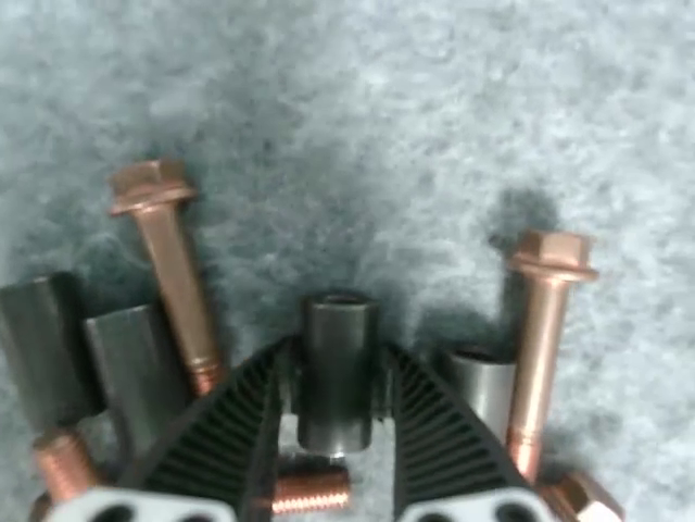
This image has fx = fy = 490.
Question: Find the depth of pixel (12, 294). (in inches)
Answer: Pixel (12, 294) sits about 4.1 inches away.

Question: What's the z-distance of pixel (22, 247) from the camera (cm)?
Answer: 11.7 centimeters or so.

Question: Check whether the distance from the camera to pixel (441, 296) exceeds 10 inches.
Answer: No

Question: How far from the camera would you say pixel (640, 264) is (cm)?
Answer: Maybe 11.1 centimeters.

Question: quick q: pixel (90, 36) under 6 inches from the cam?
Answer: Yes

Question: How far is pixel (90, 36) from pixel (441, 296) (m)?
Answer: 0.100 meters or so.

